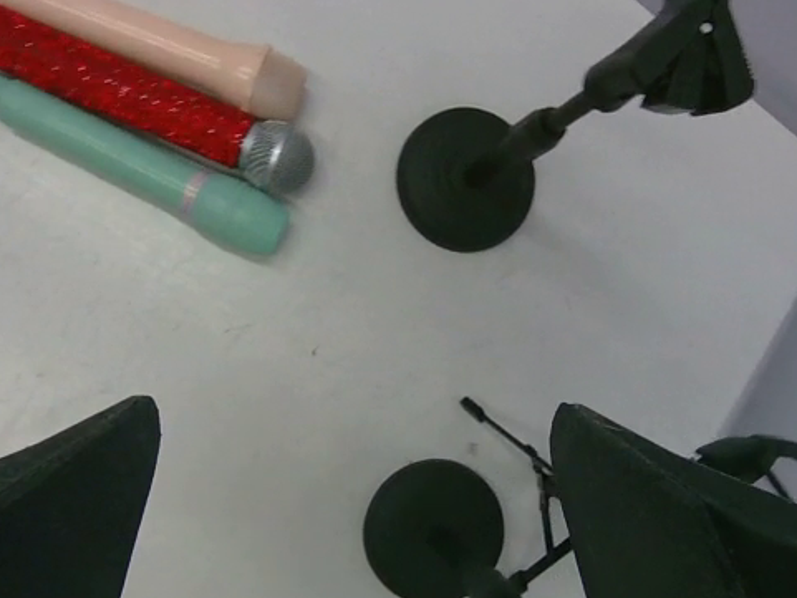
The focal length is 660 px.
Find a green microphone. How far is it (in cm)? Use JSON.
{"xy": [224, 207], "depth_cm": 43.3}
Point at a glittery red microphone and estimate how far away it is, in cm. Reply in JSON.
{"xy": [62, 65], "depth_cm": 42.0}
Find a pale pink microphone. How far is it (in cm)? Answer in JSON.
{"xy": [260, 81], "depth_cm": 43.3}
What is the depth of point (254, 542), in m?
0.48
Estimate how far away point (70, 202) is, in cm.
45.4
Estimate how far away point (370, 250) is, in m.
0.49
